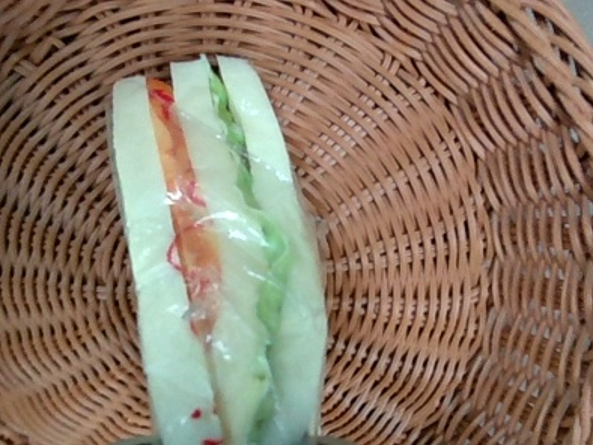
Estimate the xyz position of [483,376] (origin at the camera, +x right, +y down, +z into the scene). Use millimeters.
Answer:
(75, 61, 230)

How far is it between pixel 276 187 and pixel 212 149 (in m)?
0.018

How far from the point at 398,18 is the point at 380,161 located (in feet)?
0.169

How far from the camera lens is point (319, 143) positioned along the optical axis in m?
0.217

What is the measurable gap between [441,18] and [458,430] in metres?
0.158

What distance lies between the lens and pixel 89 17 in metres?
0.210

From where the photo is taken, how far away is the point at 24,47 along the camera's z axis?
213 millimetres

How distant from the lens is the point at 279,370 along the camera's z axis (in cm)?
12.9

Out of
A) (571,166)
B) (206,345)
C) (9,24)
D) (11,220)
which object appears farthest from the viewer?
(11,220)

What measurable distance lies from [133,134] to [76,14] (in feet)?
0.315

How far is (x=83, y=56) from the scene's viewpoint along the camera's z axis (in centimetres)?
21.3

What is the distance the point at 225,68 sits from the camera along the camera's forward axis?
0.517 ft

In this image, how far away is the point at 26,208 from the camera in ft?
0.746

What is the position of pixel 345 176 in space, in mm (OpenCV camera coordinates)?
(19, -17, 220)

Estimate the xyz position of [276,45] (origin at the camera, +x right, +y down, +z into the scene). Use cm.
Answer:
(-0.7, -6.4, 21.1)

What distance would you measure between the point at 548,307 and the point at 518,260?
2.0cm

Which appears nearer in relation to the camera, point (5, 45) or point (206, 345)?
point (206, 345)

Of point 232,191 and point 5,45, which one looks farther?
point 5,45

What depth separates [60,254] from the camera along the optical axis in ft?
0.759

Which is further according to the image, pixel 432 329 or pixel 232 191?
pixel 432 329

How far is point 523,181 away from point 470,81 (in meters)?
0.039

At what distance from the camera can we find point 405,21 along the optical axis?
0.195 metres

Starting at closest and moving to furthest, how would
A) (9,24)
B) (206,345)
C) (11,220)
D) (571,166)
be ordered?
(206,345) < (571,166) < (9,24) < (11,220)
